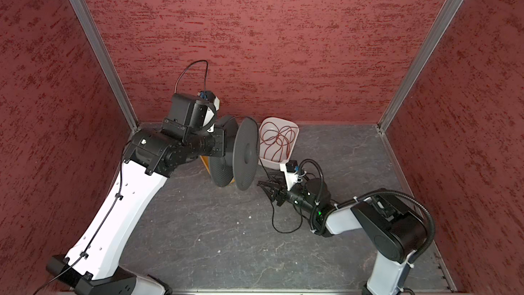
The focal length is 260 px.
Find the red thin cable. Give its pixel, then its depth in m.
(282, 135), 1.178 m
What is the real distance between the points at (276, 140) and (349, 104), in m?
0.37
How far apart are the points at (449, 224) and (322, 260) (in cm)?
44.3
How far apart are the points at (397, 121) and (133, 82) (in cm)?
117.0
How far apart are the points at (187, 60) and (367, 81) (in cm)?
74.1
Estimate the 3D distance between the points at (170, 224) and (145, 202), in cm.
53.5
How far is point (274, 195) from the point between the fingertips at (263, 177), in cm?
9.0
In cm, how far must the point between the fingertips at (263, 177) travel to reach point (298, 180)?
13.1
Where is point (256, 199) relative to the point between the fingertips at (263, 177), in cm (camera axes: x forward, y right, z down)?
10.6, -2.0, 9.8
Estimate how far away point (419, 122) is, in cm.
102.5
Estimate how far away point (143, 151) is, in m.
0.43
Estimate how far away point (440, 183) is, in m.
0.91
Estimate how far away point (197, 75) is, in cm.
106.7
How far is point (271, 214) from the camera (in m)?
0.95
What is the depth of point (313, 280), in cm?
81.5
